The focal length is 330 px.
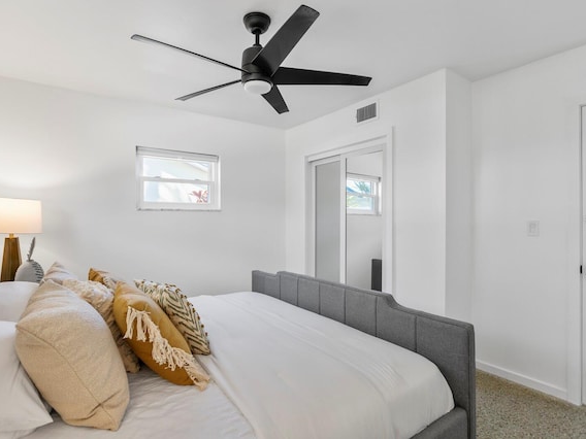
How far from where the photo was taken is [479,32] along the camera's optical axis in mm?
2184

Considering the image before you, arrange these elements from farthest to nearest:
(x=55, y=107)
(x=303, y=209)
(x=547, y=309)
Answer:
(x=303, y=209) → (x=55, y=107) → (x=547, y=309)

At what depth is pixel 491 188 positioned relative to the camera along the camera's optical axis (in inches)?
110

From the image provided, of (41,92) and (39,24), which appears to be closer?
(39,24)

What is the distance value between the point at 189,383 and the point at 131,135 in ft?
9.27

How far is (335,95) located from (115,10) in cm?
198

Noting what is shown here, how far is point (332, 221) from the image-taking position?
3.98 metres

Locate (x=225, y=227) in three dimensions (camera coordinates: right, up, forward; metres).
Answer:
(-0.80, -0.09, 3.90)

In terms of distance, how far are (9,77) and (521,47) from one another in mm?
4080

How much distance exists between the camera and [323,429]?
111cm

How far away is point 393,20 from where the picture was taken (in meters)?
2.06

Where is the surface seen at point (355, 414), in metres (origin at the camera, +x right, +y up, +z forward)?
(0.22, -0.70, 1.19)

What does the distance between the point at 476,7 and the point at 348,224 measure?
7.63 ft

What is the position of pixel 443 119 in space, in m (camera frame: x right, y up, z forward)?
(1.23, 0.82, 2.70)

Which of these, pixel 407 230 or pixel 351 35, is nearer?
pixel 351 35

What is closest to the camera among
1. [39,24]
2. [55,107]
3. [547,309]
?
[39,24]

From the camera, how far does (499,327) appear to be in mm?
2749

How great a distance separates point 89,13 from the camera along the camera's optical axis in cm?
198

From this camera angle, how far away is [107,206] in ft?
10.6

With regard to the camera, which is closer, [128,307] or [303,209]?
[128,307]

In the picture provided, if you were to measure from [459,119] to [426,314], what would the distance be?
191cm

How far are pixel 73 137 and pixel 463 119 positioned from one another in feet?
11.6

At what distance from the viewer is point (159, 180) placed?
3.57 metres
